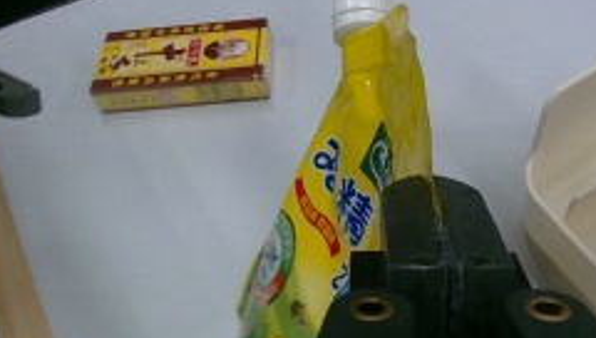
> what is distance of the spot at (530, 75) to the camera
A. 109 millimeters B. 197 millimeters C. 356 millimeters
C.
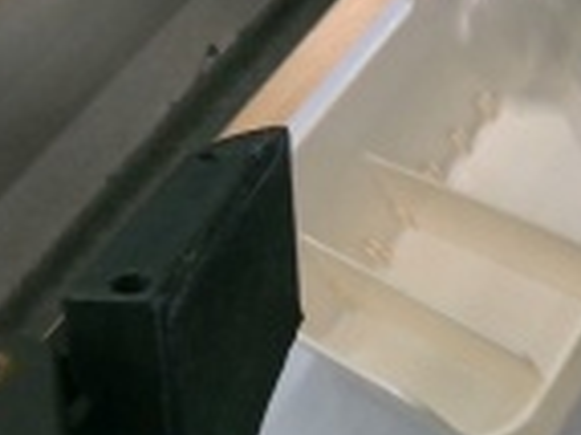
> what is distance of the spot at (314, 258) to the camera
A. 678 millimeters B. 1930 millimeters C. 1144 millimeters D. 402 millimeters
D.
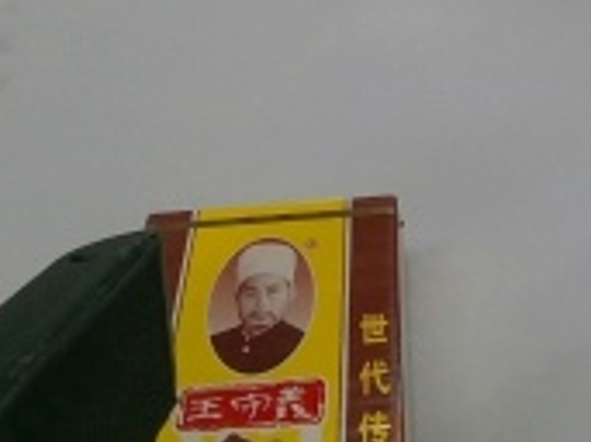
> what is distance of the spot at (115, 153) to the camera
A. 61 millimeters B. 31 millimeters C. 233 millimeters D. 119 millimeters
C.
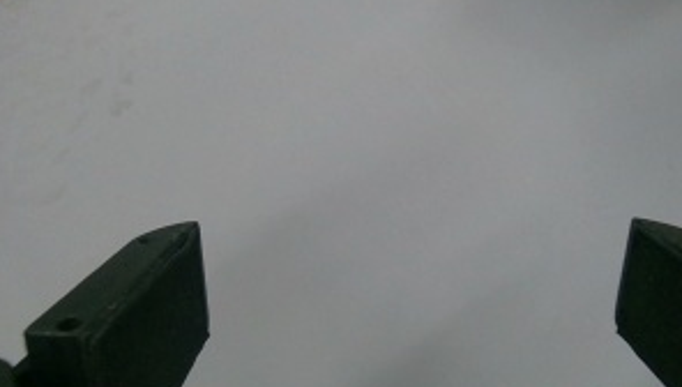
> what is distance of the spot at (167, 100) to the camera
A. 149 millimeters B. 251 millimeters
B.
